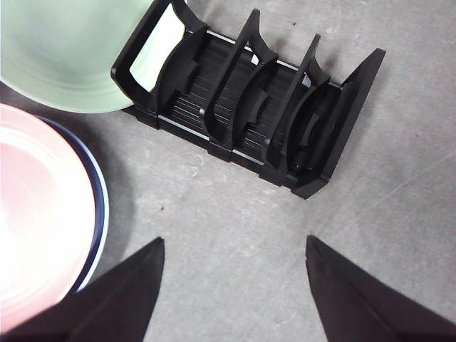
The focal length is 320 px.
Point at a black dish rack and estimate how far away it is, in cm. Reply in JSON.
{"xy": [268, 115], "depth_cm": 31.9}
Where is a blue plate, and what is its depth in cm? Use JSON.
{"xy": [98, 185], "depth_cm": 28.4}
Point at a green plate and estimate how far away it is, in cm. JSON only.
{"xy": [62, 45], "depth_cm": 26.8}
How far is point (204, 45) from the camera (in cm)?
33.1
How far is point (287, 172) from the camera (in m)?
0.28
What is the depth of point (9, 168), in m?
0.31
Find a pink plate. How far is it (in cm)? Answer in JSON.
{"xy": [46, 199], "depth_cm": 29.9}
